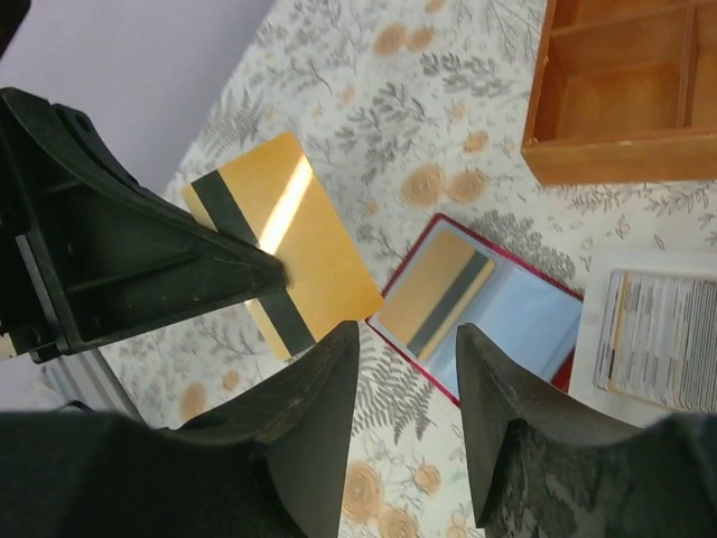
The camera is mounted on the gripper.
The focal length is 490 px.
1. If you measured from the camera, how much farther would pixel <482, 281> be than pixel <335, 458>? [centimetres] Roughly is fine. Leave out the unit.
22
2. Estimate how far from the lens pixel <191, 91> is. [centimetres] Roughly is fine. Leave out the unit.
67
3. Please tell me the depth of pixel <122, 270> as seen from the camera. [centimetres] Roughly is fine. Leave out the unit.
20
